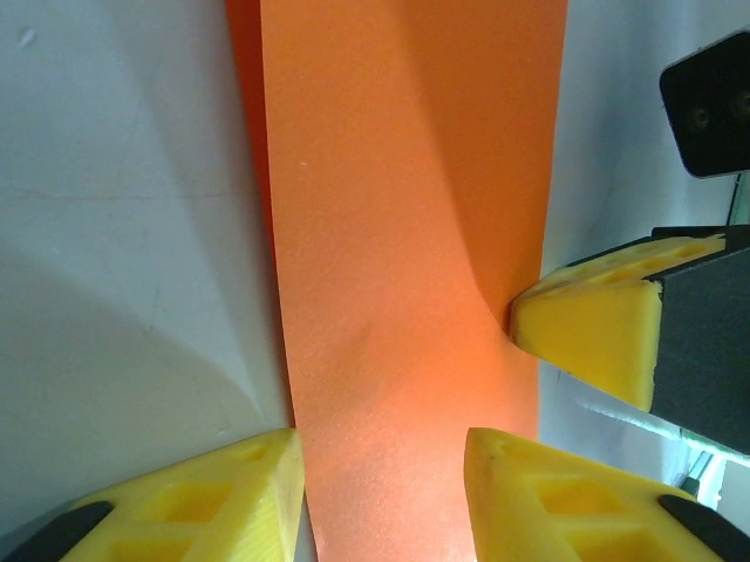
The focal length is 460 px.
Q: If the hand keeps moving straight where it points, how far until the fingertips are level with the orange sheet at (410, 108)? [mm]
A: 38mm
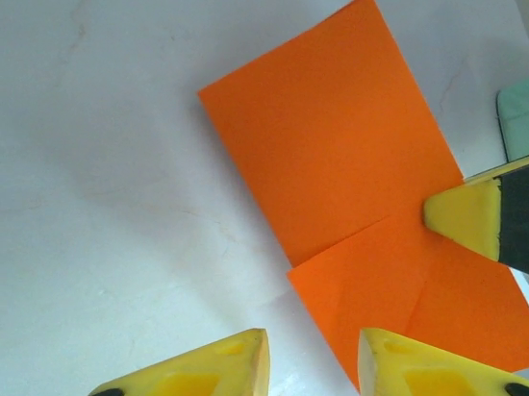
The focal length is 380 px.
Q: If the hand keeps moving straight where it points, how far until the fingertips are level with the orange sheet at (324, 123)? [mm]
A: 115mm
